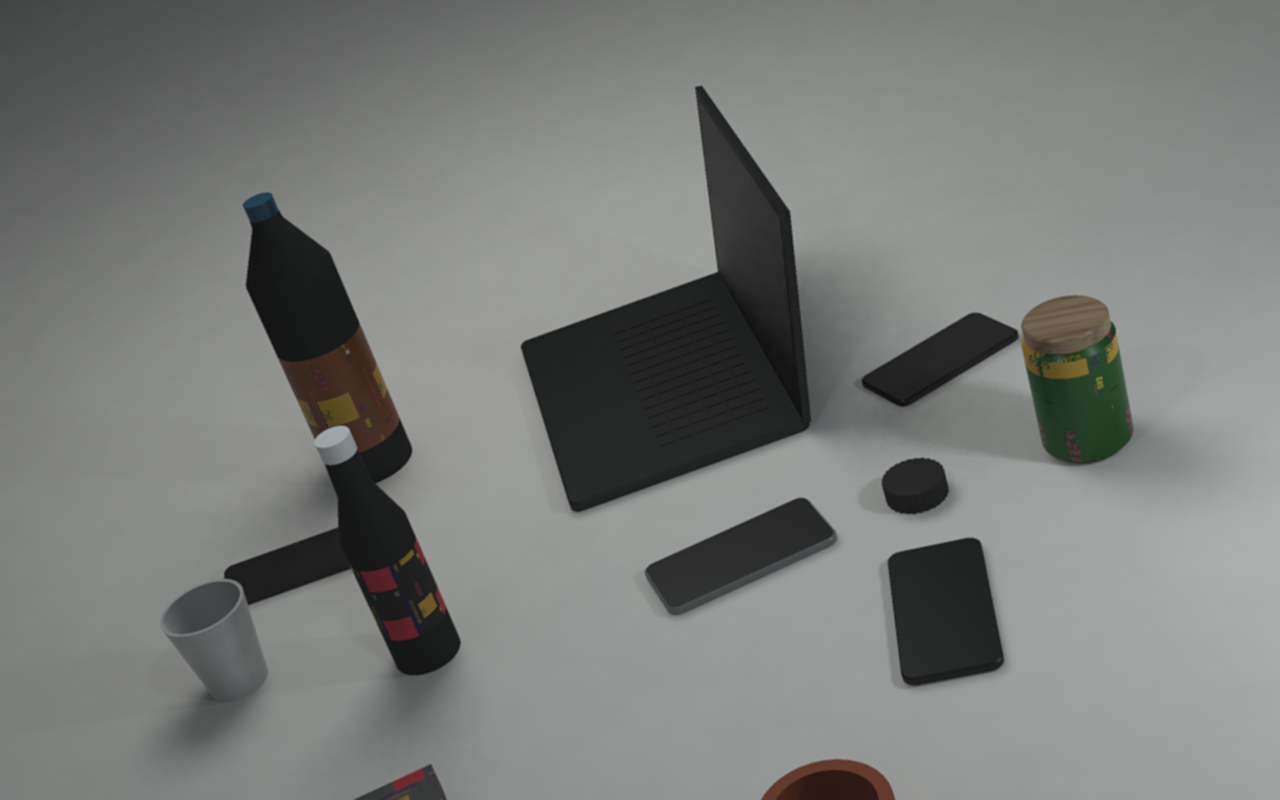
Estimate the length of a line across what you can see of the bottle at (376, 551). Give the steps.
Actual size: about 5.9 cm
Edge pixels: (349, 564), (414, 534)
Apparent size = sqrt((414 - 349)^2 + (564 - 534)^2) = 72 px
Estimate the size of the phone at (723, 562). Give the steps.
Actual size: about 15.9 cm
Edge pixels: (656, 593), (823, 517)
Apparent size = sqrt((823 - 656)^2 + (593 - 517)^2) = 183 px
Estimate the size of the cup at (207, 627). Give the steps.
Actual size: about 10.8 cm
Edge pixels: (194, 586), (232, 701)
Apparent size = sqrt((232 - 194)^2 + (701 - 586)^2) = 121 px
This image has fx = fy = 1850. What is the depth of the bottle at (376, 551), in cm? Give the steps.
Depth = focal length * actual size / apparent size = 1850 * 5.9 / 72 = 151.6 cm
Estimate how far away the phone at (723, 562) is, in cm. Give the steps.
Depth = focal length * actual size / apparent size = 1850 * 15.9 / 183 = 160.7 cm
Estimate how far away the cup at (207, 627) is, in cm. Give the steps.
Depth = focal length * actual size / apparent size = 1850 * 10.8 / 121 = 165.1 cm
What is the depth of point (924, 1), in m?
2.55
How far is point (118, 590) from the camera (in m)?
1.84
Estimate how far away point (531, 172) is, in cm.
244.1
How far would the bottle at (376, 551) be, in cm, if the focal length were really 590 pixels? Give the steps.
Depth = focal length * actual size / apparent size = 590 * 5.9 / 72 = 48.3 cm
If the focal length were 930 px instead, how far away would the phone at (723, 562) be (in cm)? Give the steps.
Depth = focal length * actual size / apparent size = 930 * 15.9 / 183 = 80.8 cm
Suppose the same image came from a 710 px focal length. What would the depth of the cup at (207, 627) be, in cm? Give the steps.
Depth = focal length * actual size / apparent size = 710 * 10.8 / 121 = 63.4 cm
